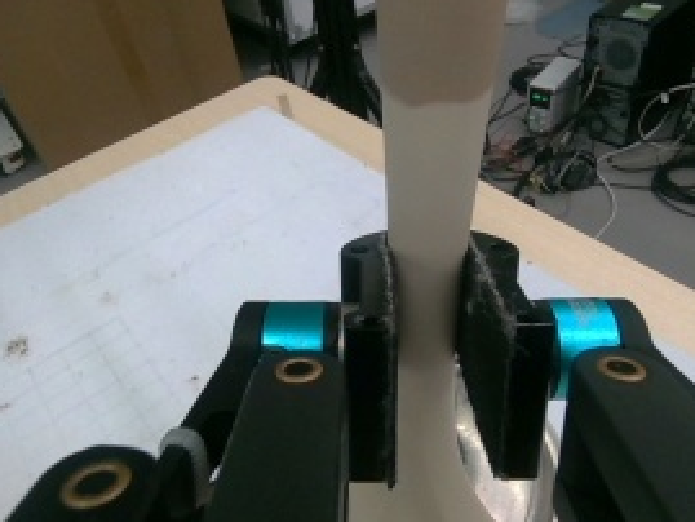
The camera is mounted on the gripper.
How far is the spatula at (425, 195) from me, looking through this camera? 3 inches
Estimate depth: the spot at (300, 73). 79 inches
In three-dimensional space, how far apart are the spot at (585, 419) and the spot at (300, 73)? 81 inches
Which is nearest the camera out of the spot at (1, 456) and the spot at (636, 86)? the spot at (1, 456)
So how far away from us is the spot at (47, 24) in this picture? 65 inches
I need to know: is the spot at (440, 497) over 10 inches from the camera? no
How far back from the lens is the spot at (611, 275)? 16 inches
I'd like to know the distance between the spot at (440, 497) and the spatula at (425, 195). 2 inches
